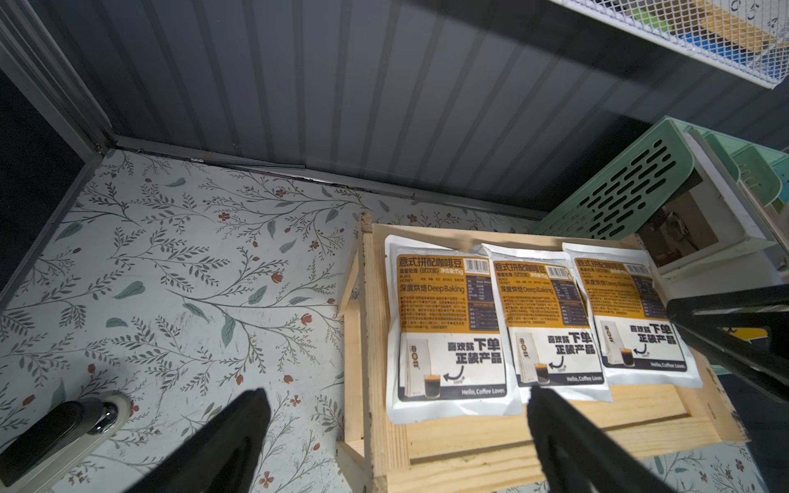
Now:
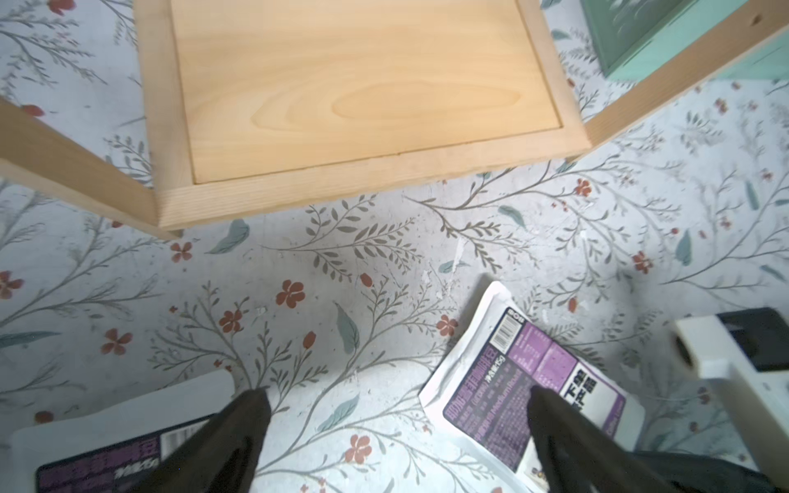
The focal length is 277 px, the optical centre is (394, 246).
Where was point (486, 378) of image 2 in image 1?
out of view
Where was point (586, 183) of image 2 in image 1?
hidden
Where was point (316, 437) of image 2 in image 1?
out of view
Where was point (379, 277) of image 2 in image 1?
out of view
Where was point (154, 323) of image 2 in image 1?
out of view
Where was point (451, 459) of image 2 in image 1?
out of view
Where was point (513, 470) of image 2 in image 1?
out of view
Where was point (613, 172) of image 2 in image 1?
hidden
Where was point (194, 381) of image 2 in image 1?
out of view
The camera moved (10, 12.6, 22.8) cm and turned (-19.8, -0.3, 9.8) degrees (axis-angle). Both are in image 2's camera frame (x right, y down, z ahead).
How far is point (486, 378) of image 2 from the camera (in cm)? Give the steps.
In image 1: out of view, so can't triangulate
Depth by eye ≈ 18.5 cm
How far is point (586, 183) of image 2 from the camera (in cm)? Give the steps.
In image 1: hidden, so can't triangulate
Depth by eye ≈ 23.3 cm
